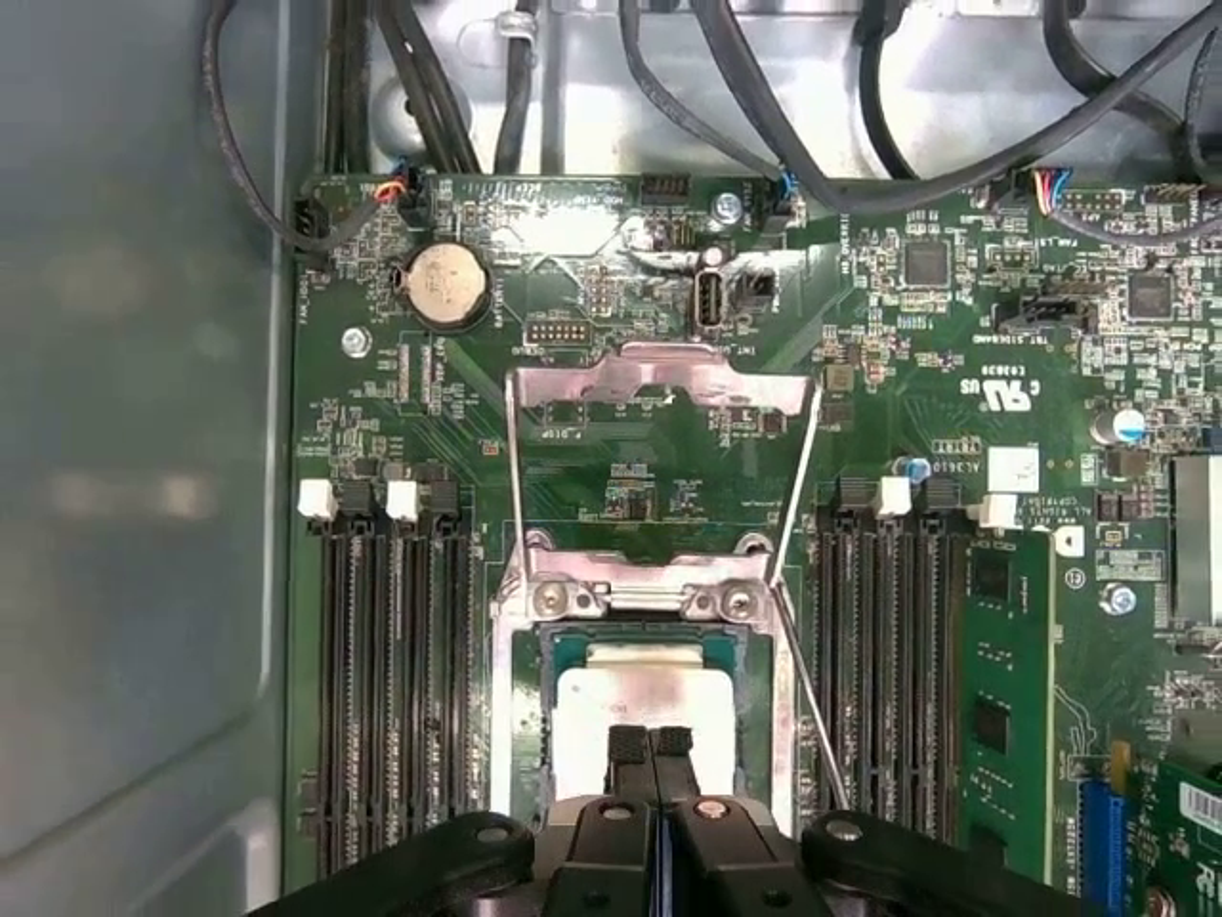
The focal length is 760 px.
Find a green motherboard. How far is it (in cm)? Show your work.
Location: (569, 386)
Endpoints: (292, 526), (1198, 553)
Size in pixels = √((1198 − 292)² + (553 − 526)²) = 906 px
Physical size ≈ 22.5 cm
Depth = focal length × physical size / size in pixels = 760 × 22.5 / 906 = 18.9 cm
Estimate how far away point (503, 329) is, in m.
0.19
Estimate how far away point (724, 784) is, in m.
0.18
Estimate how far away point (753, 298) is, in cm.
19.0
